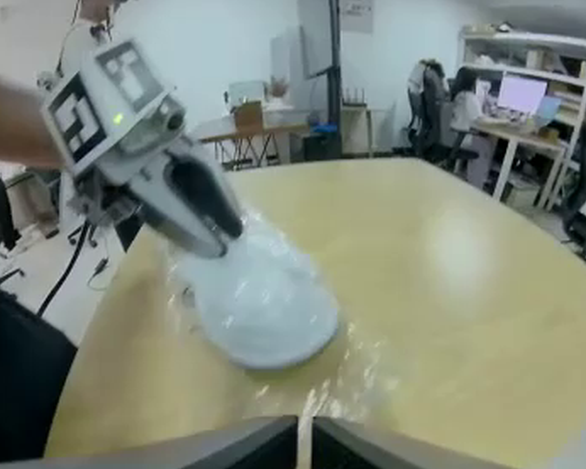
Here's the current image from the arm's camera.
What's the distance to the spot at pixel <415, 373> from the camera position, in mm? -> 142 mm
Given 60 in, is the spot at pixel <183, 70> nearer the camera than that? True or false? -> false
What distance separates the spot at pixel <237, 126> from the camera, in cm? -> 139.8 cm
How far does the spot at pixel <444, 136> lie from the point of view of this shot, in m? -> 1.987 m
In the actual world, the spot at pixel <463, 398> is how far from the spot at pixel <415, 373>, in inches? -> 1.4 in
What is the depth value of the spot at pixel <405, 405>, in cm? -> 12.3 cm
